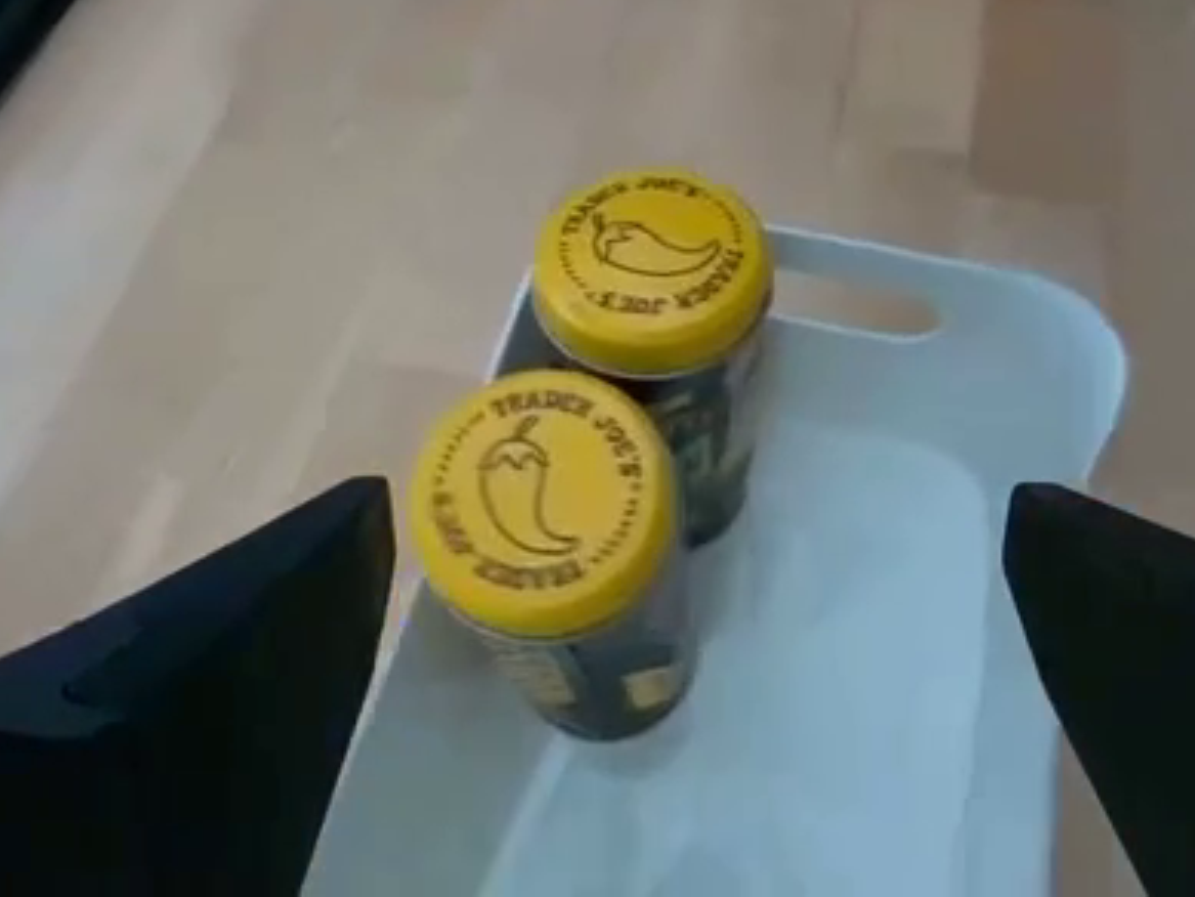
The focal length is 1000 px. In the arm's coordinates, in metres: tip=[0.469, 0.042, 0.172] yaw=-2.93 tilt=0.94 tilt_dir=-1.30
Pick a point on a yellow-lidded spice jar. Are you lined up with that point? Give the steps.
Yellow-lidded spice jar: at (542, 493)
Where the gripper would land, going straight down: (684, 804)
Error right in the image ≈ -0.022 m
Error up in the image ≈ 0.032 m
Image right, in the arm's axes = (cos(yaw), sin(yaw)) = (cos(-2.93), sin(-2.93)) = (-0.978, -0.210)
Image up, in the arm's axes = (-sin(yaw), cos(yaw)) = (0.210, -0.978)
Move = error right * image right + error up * image up = -0.022 * (-0.978, -0.210) + 0.032 * (0.210, -0.978) = (0.028, -0.027) m
Target = tip + move = (0.469, 0.042) + (0.028, -0.027) = (0.497, 0.015) m
Distance to move = sqrt(0.028^2 + (-0.027)^2) = 0.039 m
Lined up (within 0.02 m)? 0.039 >= 0.02, so no
